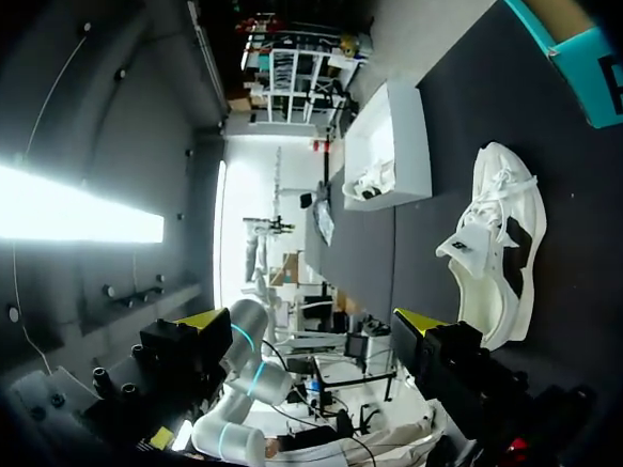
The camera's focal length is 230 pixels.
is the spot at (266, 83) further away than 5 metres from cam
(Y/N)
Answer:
N
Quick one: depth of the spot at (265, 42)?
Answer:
2.2 metres
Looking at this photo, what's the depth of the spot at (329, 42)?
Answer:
2.3 metres
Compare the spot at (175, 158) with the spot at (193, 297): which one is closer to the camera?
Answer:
The spot at (175, 158)
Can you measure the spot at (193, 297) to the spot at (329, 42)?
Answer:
5.4 metres
